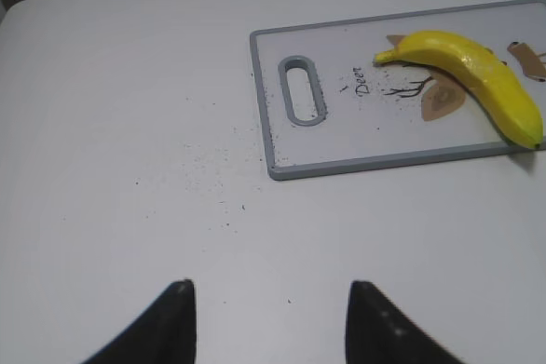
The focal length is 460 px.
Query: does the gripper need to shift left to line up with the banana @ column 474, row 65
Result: nope
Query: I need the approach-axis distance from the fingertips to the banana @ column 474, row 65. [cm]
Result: The banana @ column 474, row 65 is 36.2 cm ahead.
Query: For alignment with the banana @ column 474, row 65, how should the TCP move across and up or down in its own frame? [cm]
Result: Move 20.1 cm right and 3.3 cm up.
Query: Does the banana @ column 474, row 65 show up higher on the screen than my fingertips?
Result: Yep.
